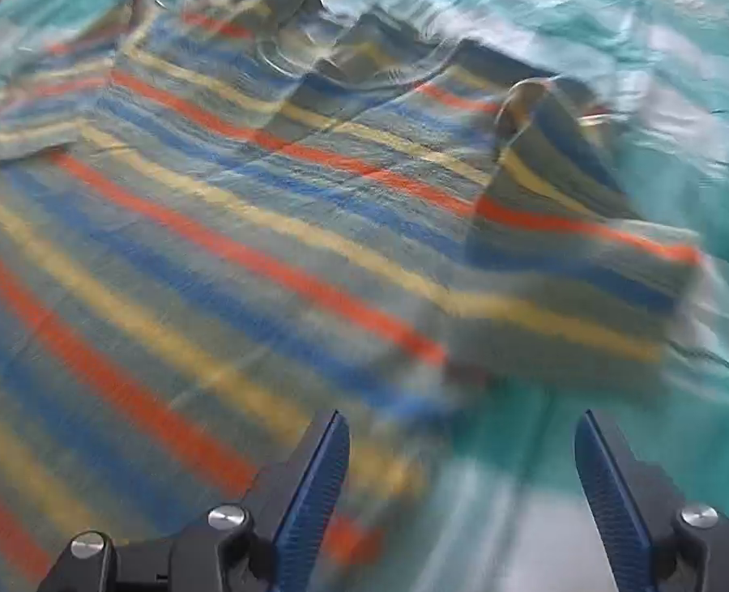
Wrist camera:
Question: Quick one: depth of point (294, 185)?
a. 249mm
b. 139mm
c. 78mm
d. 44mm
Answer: a. 249mm

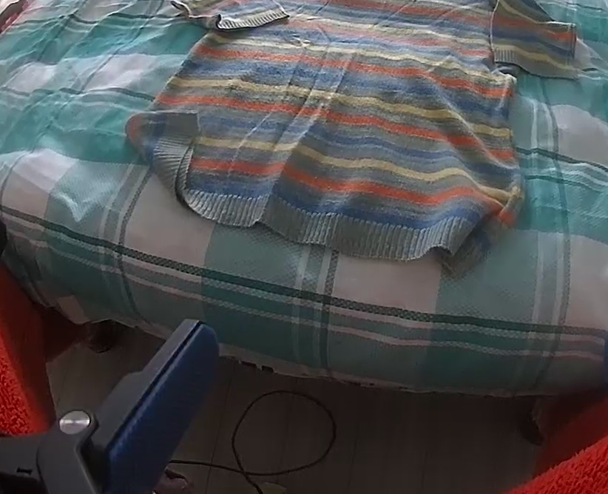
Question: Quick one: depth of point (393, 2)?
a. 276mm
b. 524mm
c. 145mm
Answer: b. 524mm

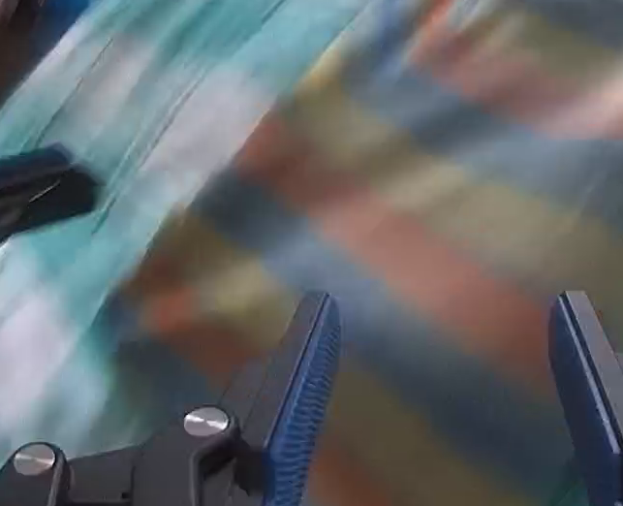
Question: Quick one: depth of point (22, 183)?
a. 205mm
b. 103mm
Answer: a. 205mm

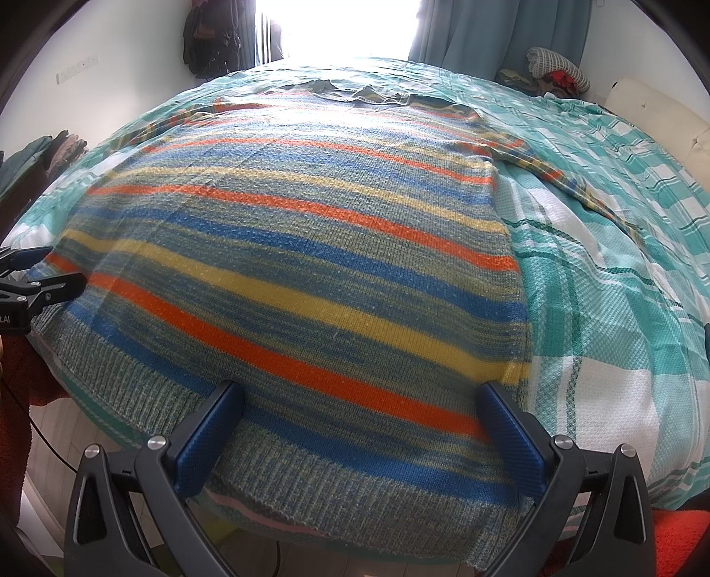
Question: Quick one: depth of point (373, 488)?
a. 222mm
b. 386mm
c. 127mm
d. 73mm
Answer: d. 73mm

